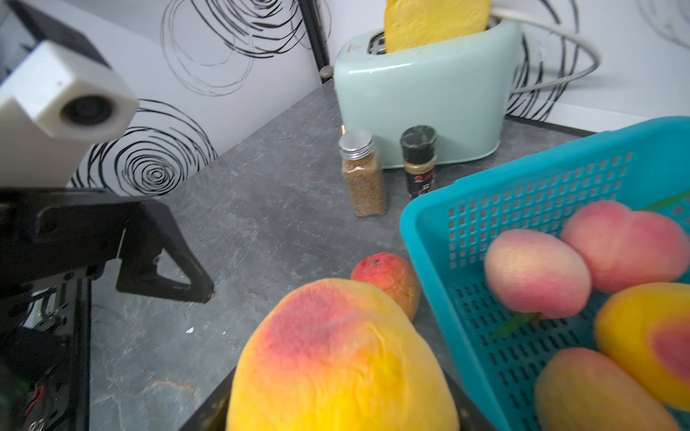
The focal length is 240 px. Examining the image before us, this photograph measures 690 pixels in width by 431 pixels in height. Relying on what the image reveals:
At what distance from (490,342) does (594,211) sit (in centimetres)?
14.5

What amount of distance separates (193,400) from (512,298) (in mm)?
345

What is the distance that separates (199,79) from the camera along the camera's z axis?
0.575m

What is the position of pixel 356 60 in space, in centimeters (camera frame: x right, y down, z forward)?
(2.4, -18.6, 31.2)

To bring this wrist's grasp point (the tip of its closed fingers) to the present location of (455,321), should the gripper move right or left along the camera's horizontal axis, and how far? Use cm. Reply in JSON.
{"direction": "right", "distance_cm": 7.6}

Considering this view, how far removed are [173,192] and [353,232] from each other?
0.464 metres

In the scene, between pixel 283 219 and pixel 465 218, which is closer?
pixel 465 218

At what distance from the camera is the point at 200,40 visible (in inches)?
21.54

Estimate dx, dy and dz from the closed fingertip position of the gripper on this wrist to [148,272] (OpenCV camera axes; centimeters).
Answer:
(-14.6, -0.9, 8.9)

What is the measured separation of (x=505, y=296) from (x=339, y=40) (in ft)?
2.312

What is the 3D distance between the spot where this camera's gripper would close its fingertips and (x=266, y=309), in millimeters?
250

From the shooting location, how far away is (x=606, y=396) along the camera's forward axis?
145mm

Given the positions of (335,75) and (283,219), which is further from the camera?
(283,219)

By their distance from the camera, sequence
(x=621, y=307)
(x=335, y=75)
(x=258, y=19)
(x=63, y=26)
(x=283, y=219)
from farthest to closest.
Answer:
(x=258, y=19)
(x=283, y=219)
(x=335, y=75)
(x=621, y=307)
(x=63, y=26)

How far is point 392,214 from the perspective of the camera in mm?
356

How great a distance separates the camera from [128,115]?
0.418 feet

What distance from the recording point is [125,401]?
0.293 metres

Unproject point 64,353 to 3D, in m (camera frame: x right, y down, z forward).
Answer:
(-0.392, 0.186, 0.344)

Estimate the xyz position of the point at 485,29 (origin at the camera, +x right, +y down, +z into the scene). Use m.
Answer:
(0.165, -0.193, 0.269)

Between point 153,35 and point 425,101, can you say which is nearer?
point 425,101

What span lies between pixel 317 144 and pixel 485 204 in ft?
1.221

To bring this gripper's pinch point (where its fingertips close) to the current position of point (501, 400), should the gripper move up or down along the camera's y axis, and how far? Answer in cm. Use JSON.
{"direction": "down", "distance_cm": 9.7}

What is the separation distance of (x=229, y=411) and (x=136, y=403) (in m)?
0.354

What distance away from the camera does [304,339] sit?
0.215ft

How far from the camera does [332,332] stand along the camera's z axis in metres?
0.066

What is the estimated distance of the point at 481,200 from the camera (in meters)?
0.225

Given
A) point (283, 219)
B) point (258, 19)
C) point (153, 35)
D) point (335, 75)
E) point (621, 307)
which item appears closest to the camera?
point (621, 307)
